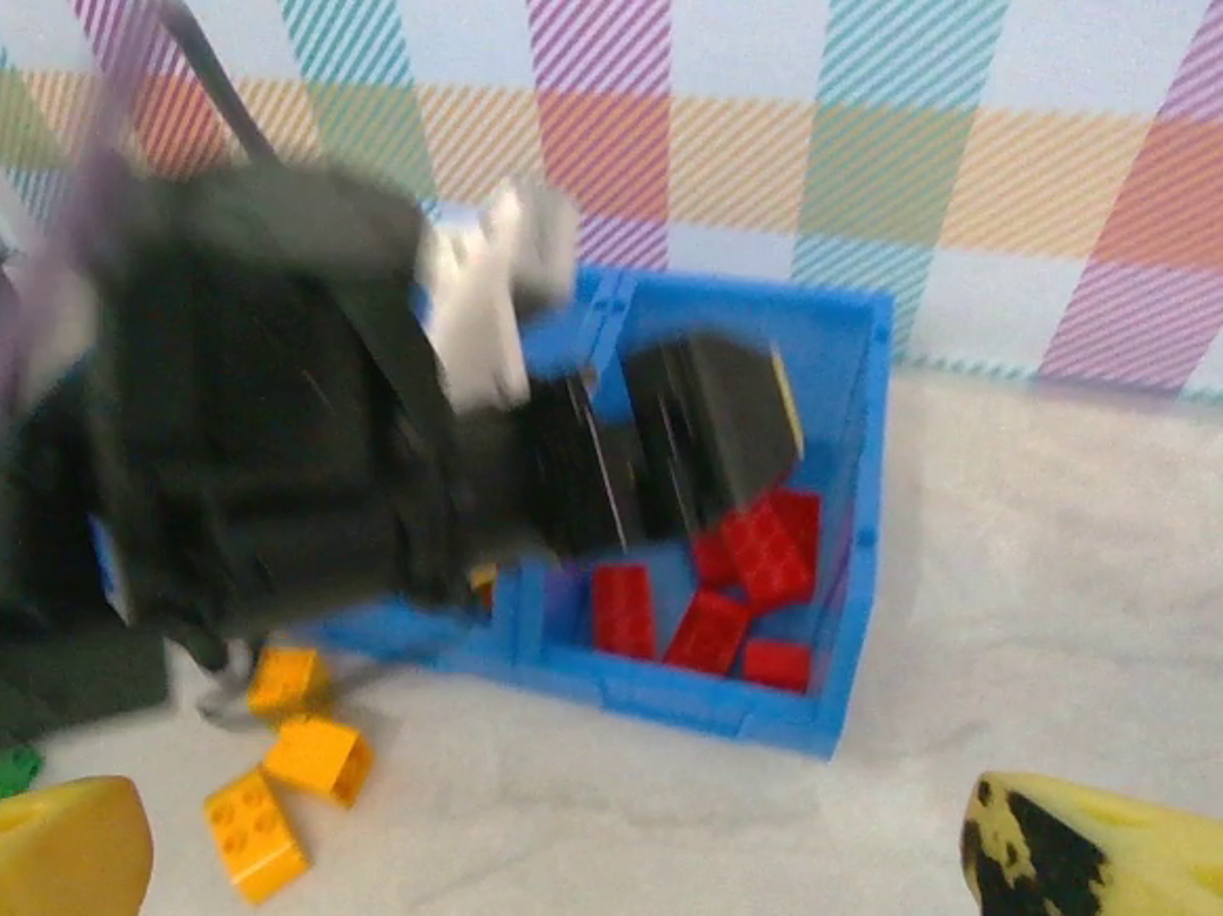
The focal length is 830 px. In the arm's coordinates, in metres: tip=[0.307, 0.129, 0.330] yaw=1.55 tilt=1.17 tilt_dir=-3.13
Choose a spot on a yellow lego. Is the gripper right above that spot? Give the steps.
Yellow lego: pixel (259, 845)
Spot straight below the gripper: below the picture
Offset right in the picture ≈ -0.165 m
Offset up in the picture ≈ 0.099 m
Picture right, in the arm's axes = (cos(yaw), sin(yaw)) = (cos(1.55), sin(1.55)) = (0.021, 1.000)
Picture up, in the arm's axes = (-sin(yaw), cos(yaw)) = (-1.000, 0.021)
Move = offset right · picture right + offset up · picture up = -0.165 · (0.021, 1.000) + 0.099 · (-1.000, 0.021) = (-0.102, -0.163) m
Goal = tip + move = (0.307, 0.129) + (-0.102, -0.163) = (0.205, -0.034) m
Length of the move = √((-0.102)² + (-0.163)²) = 0.192 m
Lined up (within 0.02 m)? 0.192 ≥ 0.02, so no
